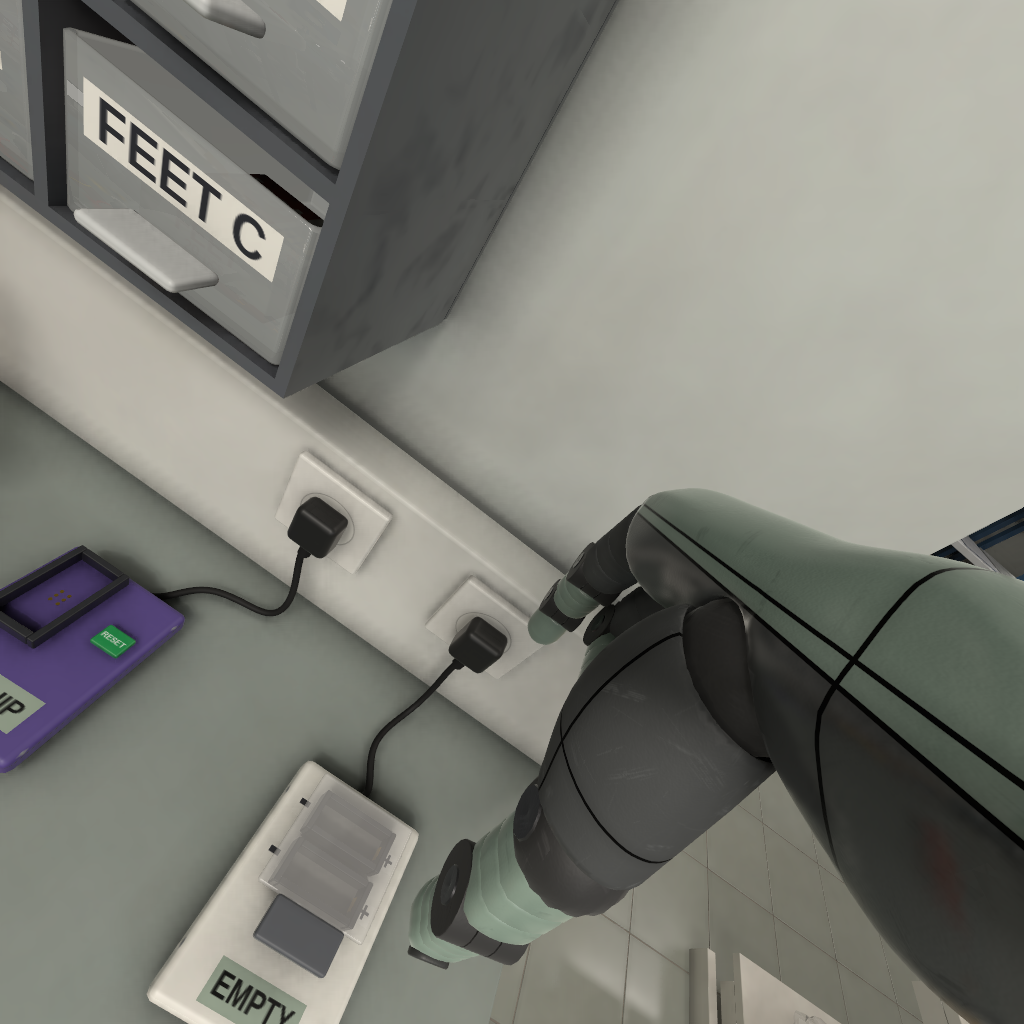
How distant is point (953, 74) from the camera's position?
20.7 cm

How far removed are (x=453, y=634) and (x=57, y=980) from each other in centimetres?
29.3

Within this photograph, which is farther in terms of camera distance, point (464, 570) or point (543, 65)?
point (464, 570)

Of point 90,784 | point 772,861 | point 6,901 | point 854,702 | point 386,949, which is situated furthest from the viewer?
point 772,861

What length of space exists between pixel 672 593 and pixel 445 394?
11.46 inches

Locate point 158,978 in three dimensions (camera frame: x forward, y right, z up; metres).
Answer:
(0.264, -0.199, -0.262)

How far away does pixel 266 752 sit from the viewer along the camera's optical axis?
37.5cm

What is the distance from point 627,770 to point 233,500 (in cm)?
43.4

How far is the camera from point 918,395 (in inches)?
10.77

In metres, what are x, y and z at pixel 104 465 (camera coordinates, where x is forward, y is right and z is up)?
(0.441, -0.382, 0.044)

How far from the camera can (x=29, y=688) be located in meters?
0.305

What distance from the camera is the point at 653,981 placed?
1.268 m

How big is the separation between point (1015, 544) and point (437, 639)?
3.963 metres

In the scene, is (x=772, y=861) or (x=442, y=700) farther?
(x=772, y=861)

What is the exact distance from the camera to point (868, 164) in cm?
23.0

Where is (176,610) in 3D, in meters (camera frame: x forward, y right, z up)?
(0.380, -0.271, -0.079)

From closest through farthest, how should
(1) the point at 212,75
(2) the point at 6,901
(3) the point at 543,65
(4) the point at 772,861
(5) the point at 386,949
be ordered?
(1) the point at 212,75 → (3) the point at 543,65 → (2) the point at 6,901 → (5) the point at 386,949 → (4) the point at 772,861

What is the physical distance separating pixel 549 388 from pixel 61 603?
1.265 ft

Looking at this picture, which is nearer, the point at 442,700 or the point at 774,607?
the point at 774,607

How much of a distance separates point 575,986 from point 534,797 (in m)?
1.534

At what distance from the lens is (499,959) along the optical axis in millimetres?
119

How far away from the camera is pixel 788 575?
0.080 m

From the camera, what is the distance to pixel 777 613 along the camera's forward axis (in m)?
0.076
